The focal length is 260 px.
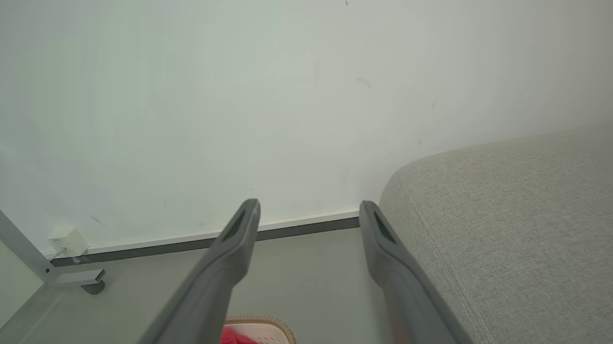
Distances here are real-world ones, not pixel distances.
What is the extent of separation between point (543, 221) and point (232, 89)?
61.8cm

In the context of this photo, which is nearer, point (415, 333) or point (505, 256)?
point (415, 333)

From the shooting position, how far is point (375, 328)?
0.52 metres

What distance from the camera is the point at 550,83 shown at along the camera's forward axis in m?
0.58

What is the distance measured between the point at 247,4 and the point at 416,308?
632 millimetres

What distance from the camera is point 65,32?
57.4cm

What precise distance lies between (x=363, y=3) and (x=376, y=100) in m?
0.20

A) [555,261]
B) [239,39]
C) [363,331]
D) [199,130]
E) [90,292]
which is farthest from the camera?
[90,292]

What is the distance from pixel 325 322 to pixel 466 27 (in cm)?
71.8

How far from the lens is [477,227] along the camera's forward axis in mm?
265

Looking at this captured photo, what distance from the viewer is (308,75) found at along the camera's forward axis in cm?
60.2

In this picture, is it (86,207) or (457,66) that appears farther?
(86,207)

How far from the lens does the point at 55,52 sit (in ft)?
1.95

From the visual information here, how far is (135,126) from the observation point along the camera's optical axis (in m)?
0.67

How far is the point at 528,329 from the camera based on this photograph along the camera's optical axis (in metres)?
0.17

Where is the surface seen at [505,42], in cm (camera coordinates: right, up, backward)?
(43.7, 28.6, -54.8)

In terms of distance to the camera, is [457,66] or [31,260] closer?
[457,66]

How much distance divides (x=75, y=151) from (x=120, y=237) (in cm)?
32.2

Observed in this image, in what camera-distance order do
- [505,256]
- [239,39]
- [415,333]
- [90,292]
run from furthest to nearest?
[90,292], [239,39], [505,256], [415,333]

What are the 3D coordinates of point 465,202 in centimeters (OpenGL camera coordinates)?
(19.3, -3.7, -29.9)

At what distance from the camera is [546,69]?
0.57 m

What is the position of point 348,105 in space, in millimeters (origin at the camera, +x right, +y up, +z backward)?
(101, 161, -629)

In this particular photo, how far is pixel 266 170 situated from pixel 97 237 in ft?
2.24
